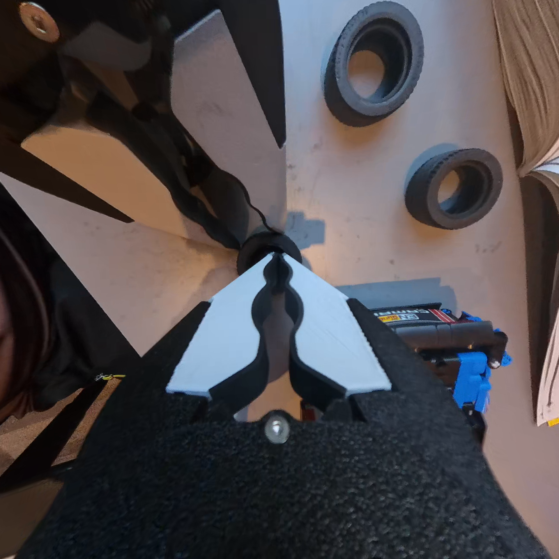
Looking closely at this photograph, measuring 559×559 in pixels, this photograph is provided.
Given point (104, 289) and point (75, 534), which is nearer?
point (75, 534)

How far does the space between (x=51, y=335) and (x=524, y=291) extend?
45.4 cm

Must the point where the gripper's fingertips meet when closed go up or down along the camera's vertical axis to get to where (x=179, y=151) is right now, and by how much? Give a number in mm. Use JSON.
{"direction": "up", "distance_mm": 60}

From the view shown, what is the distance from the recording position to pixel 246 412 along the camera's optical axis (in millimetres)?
219

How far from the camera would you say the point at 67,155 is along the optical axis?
0.074 m

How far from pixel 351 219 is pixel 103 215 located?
16.2 cm

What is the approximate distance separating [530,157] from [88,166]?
0.721 feet

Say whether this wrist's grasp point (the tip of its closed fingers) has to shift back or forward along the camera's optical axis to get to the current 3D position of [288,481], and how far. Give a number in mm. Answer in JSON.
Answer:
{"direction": "back", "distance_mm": 109}

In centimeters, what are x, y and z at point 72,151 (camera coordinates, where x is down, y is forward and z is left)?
(-4.0, 7.4, 6.5)

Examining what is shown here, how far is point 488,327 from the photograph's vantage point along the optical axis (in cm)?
13.6

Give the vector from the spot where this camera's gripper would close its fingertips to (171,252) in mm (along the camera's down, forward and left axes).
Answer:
(-5, 9, 74)

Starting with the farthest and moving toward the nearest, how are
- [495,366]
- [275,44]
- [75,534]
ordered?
[495,366]
[275,44]
[75,534]

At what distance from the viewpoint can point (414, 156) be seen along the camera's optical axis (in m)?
0.144

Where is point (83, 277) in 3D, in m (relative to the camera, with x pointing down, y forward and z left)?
(-0.002, 0.166, 0.139)

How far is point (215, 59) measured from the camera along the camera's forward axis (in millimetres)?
63

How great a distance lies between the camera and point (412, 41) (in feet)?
0.349

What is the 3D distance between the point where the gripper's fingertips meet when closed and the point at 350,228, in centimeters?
5.3

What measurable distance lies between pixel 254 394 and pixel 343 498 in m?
0.037

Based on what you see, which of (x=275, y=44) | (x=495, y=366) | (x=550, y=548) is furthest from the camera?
(x=550, y=548)

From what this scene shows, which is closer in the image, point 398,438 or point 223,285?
point 398,438

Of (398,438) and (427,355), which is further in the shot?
(427,355)

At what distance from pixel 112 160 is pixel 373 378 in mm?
108

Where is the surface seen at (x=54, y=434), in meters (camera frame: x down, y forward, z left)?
(0.253, 0.383, 0.367)

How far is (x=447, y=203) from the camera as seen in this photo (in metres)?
0.154

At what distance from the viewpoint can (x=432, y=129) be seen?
139 mm

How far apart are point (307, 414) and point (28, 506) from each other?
0.331 m

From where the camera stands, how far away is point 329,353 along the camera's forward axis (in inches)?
2.92
